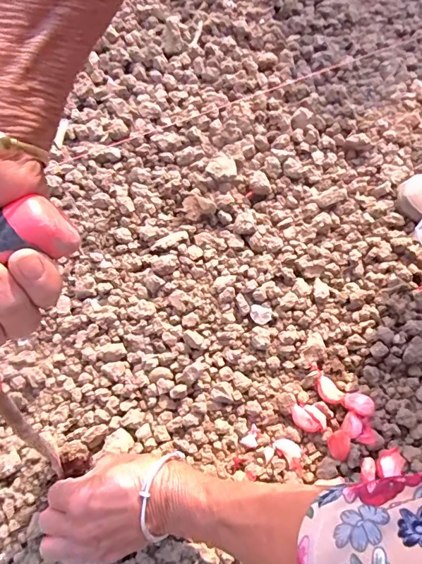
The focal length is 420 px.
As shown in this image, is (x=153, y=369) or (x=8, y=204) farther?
(x=153, y=369)

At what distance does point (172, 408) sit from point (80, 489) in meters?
0.121

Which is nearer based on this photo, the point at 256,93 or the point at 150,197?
the point at 150,197

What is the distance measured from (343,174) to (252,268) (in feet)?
0.614

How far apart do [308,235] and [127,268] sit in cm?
21.4

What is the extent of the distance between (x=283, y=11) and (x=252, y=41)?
0.082 m

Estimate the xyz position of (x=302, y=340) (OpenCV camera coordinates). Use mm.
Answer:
(98, 62, 452)

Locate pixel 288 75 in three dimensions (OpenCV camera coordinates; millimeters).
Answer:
(112, -300, 615)

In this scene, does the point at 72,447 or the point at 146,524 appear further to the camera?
the point at 72,447

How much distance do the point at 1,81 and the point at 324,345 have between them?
0.379m

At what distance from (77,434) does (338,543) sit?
279 mm

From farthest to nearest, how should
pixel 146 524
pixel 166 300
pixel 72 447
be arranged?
pixel 166 300, pixel 72 447, pixel 146 524

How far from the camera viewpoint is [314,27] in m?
0.660

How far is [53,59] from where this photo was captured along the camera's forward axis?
168 mm

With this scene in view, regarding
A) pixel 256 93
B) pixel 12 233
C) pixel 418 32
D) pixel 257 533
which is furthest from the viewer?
pixel 418 32

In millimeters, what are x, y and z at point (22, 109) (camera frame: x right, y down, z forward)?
(-73, -67, 164)

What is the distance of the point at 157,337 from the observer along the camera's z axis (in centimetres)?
44.3

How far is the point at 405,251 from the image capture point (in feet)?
1.600

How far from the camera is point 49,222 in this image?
17.2 centimetres

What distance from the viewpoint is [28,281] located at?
17.3cm

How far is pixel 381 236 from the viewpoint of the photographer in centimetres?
50.6

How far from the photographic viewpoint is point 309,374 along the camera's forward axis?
1.425 ft

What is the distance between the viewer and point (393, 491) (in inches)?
8.82
